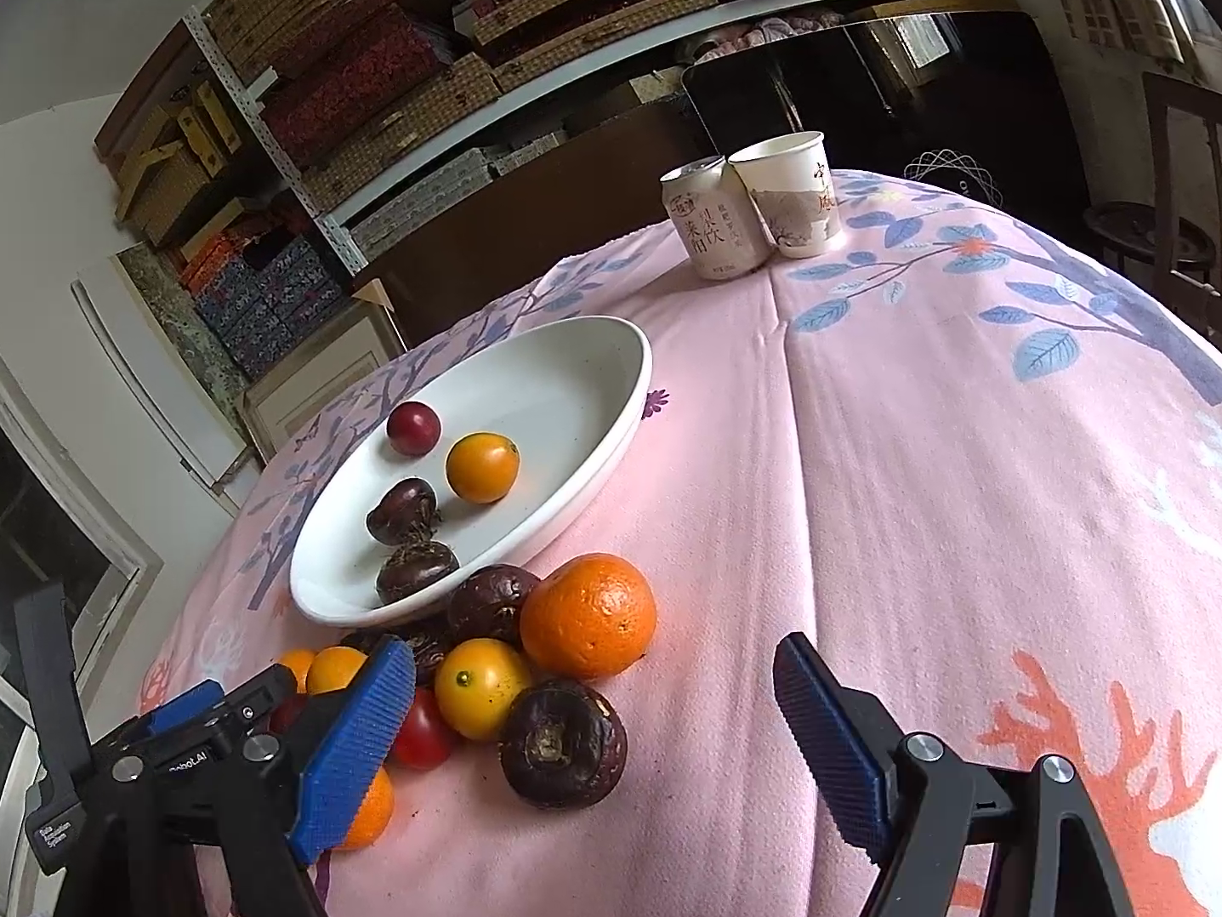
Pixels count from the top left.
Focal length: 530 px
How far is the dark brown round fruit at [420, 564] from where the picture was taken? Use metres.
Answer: 0.224
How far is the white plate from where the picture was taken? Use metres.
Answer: 0.344
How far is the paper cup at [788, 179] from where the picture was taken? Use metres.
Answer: 0.283
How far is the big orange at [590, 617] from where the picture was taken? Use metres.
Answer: 0.155
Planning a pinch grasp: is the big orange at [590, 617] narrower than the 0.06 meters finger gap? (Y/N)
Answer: Y
